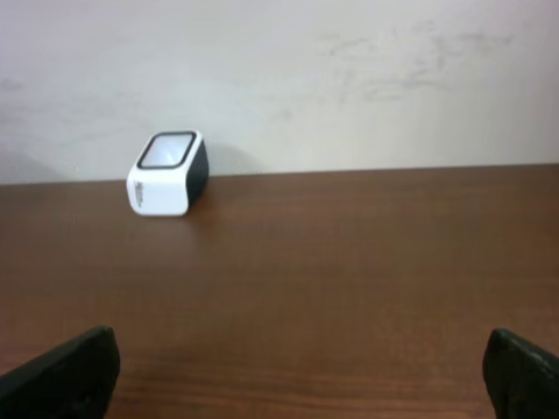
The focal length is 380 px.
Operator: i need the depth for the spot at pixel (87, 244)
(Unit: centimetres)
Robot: 50.3 cm
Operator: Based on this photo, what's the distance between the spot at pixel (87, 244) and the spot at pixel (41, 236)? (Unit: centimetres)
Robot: 8.7 cm
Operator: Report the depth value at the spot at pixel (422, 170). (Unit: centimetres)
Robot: 59.3 cm
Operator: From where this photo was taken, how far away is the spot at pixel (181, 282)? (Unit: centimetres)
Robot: 41.2 cm
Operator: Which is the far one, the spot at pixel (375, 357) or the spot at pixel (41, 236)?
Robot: The spot at pixel (41, 236)
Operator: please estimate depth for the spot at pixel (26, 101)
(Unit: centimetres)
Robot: 65.3 cm
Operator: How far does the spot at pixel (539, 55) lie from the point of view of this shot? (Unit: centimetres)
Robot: 49.6 cm
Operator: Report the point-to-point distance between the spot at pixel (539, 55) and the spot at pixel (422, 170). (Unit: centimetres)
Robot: 22.1 cm
